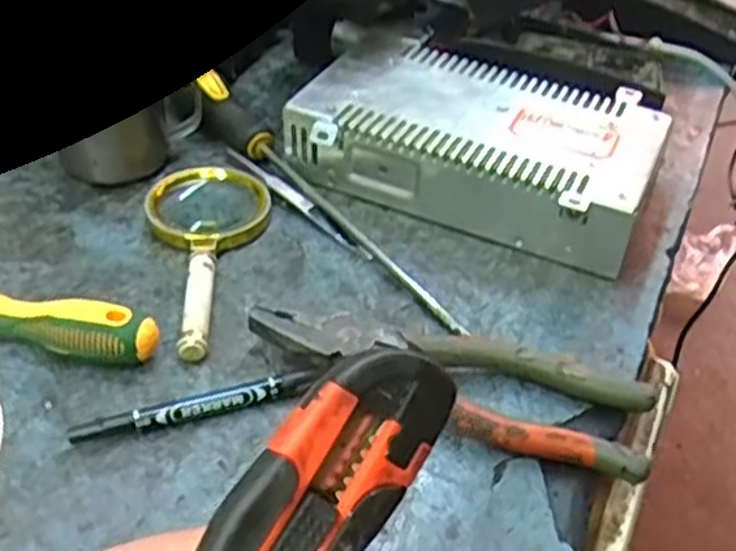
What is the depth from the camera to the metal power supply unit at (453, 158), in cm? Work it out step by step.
Edge pixels: (300, 88), (643, 199)
Physical span across the view: about 22.6 cm
Span in pixels = sqrt((643 - 300)^2 + (199 - 88)^2) = 361 px
Focal length: about 850 px
Depth = focal length * physical span / span in pixels = 850 * 22.6 / 361 = 53.2 cm
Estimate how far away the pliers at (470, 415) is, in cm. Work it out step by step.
Edge pixels: (252, 309), (644, 410)
Physical span across the view: about 19.4 cm
Span in pixels = sqrt((644 - 252)^2 + (410 - 309)^2) = 405 px
Depth = focal length * physical span / span in pixels = 850 * 19.4 / 405 = 40.7 cm
